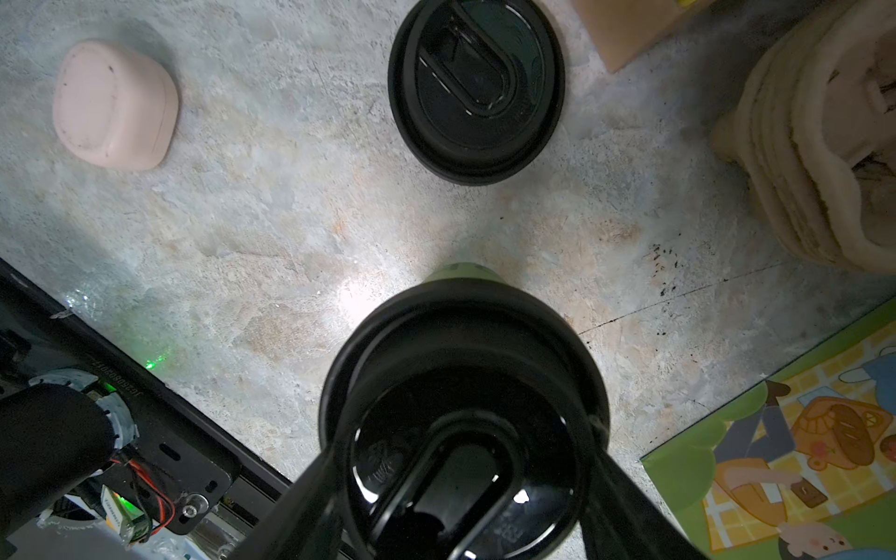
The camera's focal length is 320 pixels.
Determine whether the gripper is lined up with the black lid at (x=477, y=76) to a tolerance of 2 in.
no
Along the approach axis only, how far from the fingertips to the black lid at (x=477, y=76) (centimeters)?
11.0 cm
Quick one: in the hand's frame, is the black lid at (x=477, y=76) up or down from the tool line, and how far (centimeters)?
9.9 cm up
